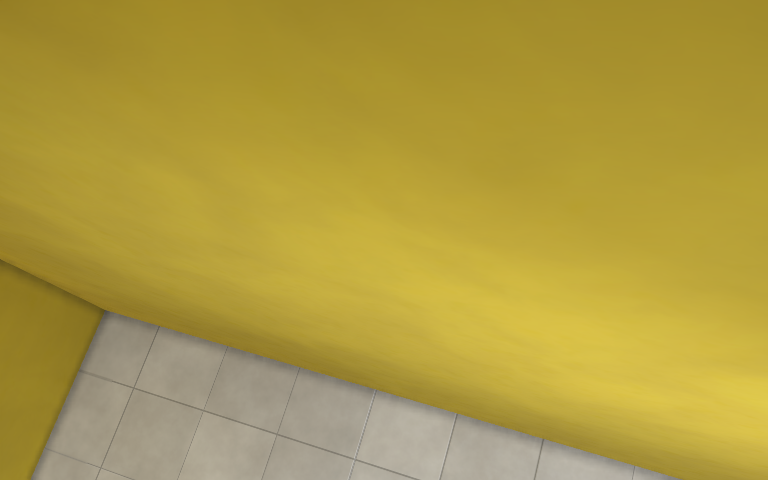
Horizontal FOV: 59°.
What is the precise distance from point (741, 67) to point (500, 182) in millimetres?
223

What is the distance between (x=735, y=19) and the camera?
0.307m

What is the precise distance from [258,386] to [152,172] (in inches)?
71.58

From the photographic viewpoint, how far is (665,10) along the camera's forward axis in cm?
31.5

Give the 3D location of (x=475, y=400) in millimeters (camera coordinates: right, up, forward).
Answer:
(254, -445, 1864)

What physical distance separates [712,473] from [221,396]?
64.50 inches

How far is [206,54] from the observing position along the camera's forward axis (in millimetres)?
486

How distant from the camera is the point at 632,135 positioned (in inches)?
16.51

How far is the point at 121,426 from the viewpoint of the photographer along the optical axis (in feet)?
8.237

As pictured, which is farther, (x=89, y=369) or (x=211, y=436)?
(x=89, y=369)

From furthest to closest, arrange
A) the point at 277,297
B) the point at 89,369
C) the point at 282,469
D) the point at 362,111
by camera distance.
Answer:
the point at 89,369 → the point at 282,469 → the point at 277,297 → the point at 362,111

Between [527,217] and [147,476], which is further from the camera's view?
[147,476]

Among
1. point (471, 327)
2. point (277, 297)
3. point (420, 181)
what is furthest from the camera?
point (277, 297)

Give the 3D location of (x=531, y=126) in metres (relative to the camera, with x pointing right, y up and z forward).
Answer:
(0.098, 0.075, 0.445)

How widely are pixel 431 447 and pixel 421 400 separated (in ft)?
0.566

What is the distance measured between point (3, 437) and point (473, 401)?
162.6 centimetres

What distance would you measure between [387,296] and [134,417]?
1859mm

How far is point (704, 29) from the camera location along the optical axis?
0.318 m

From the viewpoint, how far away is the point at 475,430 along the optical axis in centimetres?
231.9

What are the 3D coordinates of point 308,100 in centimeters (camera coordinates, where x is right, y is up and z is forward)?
(-5.7, 10.5, 50.5)

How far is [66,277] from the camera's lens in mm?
2044

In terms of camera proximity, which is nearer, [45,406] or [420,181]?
[420,181]

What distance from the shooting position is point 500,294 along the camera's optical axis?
830mm
